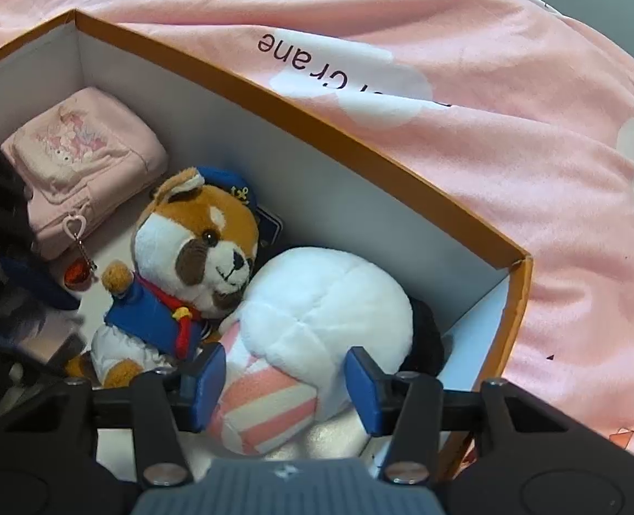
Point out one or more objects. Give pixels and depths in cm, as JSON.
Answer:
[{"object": "brown sailor raccoon plush", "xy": [196, 261], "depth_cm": 17.5}, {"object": "pink pouch", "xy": [80, 157], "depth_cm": 20.0}, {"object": "orange-rimmed box", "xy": [349, 146], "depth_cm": 16.6}, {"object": "pink quilt", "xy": [514, 107], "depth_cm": 29.5}, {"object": "white plush", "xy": [327, 305], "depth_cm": 15.8}]

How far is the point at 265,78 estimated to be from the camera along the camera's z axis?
0.306 m

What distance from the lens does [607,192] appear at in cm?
26.0

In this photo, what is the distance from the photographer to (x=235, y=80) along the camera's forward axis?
17.4 centimetres

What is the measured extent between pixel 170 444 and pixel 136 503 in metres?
0.015

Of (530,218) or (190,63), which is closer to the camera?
(190,63)

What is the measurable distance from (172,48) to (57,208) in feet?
0.340

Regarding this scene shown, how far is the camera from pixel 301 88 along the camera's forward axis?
0.296 meters

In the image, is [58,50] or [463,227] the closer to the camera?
[463,227]

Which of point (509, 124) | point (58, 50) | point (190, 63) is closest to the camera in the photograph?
point (190, 63)

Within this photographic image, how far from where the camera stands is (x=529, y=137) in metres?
0.265

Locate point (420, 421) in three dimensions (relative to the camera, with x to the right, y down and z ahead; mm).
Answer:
(21, 32, 74)

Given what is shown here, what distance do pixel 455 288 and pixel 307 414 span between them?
3.48 inches

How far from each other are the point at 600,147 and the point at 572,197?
73 mm

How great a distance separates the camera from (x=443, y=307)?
0.647ft

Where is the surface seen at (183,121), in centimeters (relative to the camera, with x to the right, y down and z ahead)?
(-7.2, -7.5, 20.9)

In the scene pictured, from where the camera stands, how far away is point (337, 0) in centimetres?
31.2

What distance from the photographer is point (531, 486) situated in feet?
0.163
